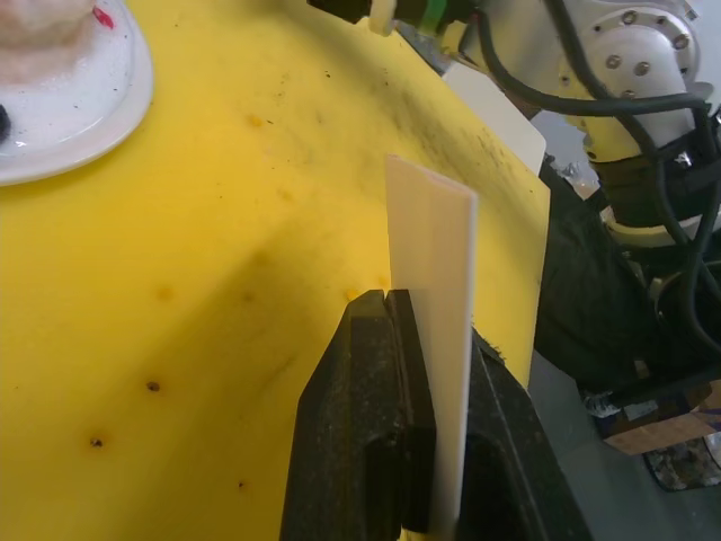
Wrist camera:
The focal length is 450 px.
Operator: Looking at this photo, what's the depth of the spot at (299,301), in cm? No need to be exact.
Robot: Roughly 13 cm from the viewpoint.
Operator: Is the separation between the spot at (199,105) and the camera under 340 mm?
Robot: yes
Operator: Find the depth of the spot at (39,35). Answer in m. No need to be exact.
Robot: It's roughly 0.09 m from the lens.
